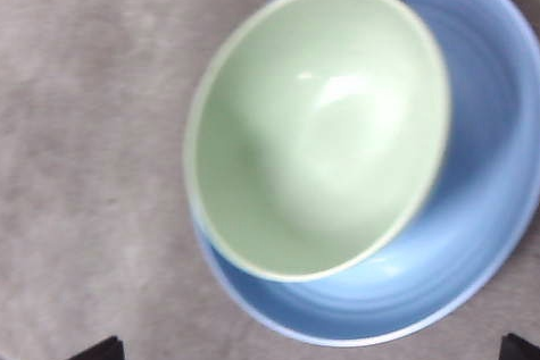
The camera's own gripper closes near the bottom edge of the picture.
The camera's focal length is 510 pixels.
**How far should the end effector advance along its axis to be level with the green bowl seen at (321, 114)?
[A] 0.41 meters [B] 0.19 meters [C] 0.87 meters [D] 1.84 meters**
[B]

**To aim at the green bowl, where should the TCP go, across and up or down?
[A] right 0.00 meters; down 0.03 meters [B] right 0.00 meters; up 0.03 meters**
[B]

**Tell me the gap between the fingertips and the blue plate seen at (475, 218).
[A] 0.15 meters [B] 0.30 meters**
[A]

